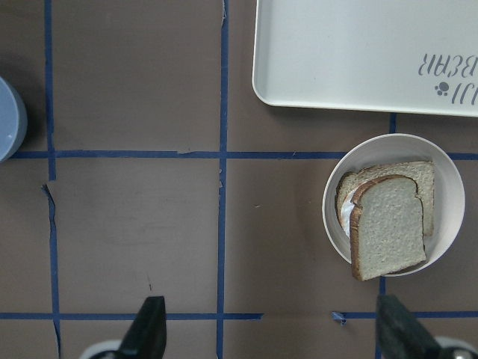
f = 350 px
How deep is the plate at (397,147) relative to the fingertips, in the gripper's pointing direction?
Approximately 0.318 meters

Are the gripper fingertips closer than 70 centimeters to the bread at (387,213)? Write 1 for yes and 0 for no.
1

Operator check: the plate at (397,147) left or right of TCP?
Right

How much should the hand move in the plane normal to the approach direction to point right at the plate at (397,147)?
Right 0.201 meters, up 0.069 meters

